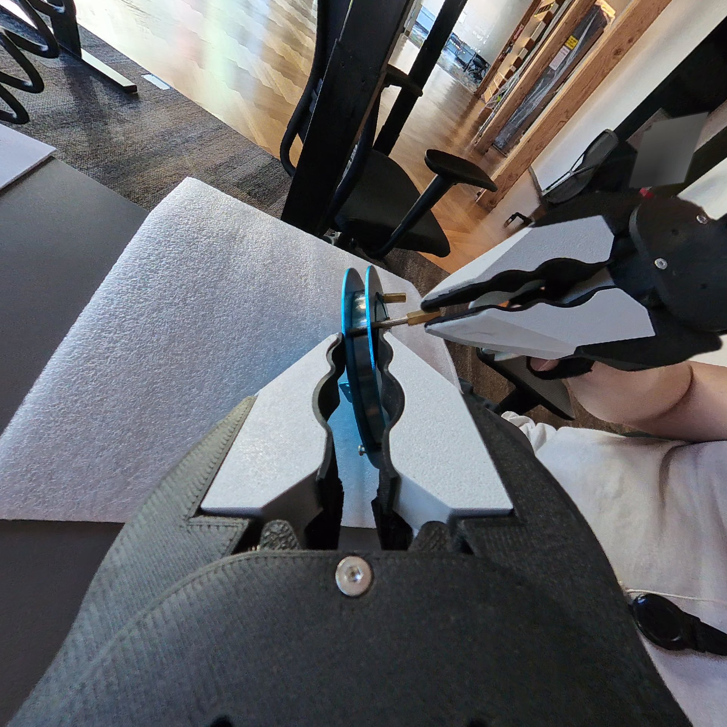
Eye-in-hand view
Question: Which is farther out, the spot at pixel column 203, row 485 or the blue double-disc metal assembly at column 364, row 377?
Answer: the blue double-disc metal assembly at column 364, row 377

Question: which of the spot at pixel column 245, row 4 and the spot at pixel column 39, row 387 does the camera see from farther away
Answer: the spot at pixel column 245, row 4

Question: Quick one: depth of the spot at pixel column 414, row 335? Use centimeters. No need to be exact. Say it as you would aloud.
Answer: thirty-one centimetres

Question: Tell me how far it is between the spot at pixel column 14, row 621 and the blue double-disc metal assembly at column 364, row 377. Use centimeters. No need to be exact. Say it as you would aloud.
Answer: fifteen centimetres

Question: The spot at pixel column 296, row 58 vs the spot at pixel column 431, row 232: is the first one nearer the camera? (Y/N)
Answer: N

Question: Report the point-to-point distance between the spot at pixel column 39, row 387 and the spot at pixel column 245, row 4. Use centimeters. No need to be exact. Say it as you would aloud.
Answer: four hundred sixty-eight centimetres

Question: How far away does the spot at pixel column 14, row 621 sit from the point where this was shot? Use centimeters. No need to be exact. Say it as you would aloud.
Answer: eleven centimetres

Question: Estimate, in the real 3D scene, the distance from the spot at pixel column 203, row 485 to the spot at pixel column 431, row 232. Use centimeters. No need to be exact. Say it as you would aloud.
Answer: one hundred fourteen centimetres

